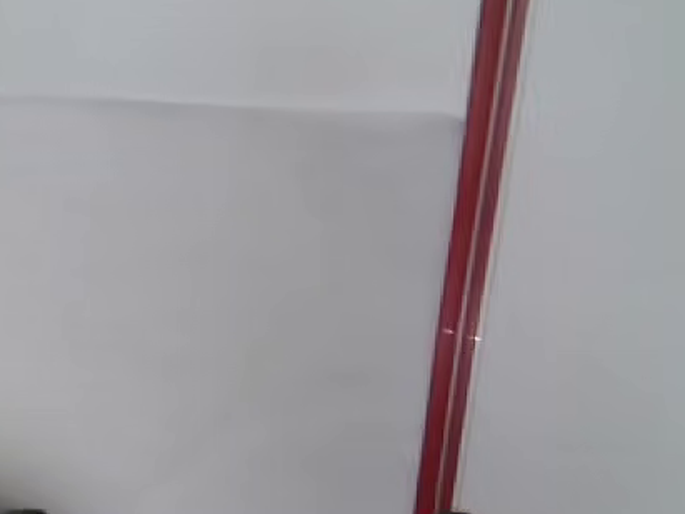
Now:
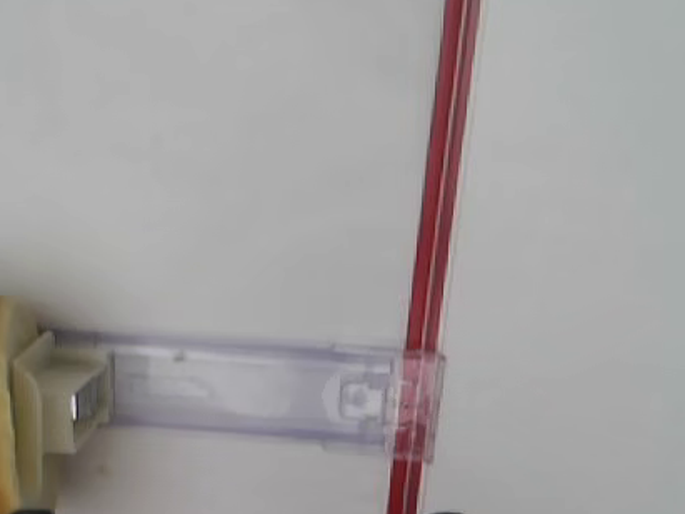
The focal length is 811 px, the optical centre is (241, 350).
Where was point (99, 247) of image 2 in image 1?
[59, 444]
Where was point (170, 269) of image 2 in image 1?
[142, 468]
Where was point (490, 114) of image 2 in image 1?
[518, 315]
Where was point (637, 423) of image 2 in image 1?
out of view
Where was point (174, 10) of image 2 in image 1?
[138, 192]
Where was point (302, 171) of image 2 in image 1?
[293, 369]
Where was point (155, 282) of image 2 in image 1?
[125, 481]
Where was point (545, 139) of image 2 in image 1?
[583, 344]
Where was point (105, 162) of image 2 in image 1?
[63, 355]
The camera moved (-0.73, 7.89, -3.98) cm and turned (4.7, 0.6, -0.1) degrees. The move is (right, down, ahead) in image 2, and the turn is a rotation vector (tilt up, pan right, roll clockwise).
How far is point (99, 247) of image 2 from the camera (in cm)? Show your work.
Same point in image 1: (59, 444)
Lens distortion: small
Without the rotation = (59, 444) rotated by (-4.7, -0.6, 0.1) degrees = (47, 512)
Shift in y = 512 - 247 = 265 px
Pixels from centre = 512 - 350 = 162 px
Depth = (focal length · move down - pixels from centre · move ahead) / shift = (811 · 7.89 - 162 · (-3.98)) / 265 = (6398.79 - (-644.76)) / 265 = 7043.55 / 265 = 26.6 cm
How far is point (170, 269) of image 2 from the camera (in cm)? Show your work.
Same point in image 1: (142, 468)
Lens distortion: small
Without the rotation = (142, 468) rotated by (-4.7, -0.6, 0.1) degrees = (131, 537)
Shift in y = 537 - 269 = 268 px
Pixels from centre = 537 - 350 = 187 px
Depth = (focal length · move down - pixels from centre · move ahead) / shift = (811 · 7.89 - 187 · (-3.98)) / 268 = (6398.79 - (-744.26)) / 268 = 7143.05 / 268 = 26.7 cm
